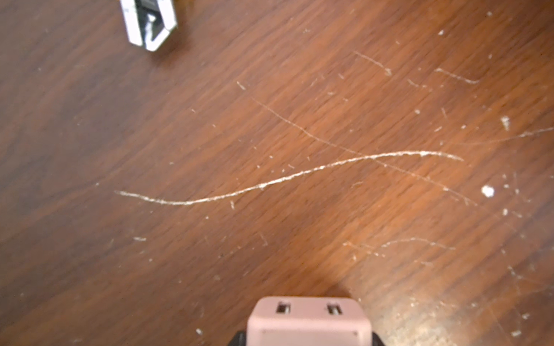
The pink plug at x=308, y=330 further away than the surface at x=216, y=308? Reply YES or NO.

NO

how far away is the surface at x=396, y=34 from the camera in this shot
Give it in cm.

Approximately 10.4 cm

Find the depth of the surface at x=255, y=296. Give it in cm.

Approximately 9.8 cm

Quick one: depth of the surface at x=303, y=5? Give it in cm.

Approximately 10.9 cm

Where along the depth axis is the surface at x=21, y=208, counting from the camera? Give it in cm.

Approximately 11.2 cm

